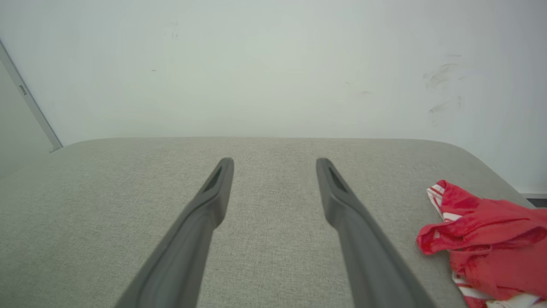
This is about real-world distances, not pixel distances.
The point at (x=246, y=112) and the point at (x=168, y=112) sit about 288mm from each other.
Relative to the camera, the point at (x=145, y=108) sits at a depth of 743mm.
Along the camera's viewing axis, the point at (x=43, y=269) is 249mm out.
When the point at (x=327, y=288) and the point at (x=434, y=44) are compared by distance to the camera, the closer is the point at (x=327, y=288).
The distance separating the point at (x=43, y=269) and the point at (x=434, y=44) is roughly 860mm.
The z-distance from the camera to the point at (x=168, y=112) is 736mm.
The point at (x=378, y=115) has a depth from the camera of 618mm.
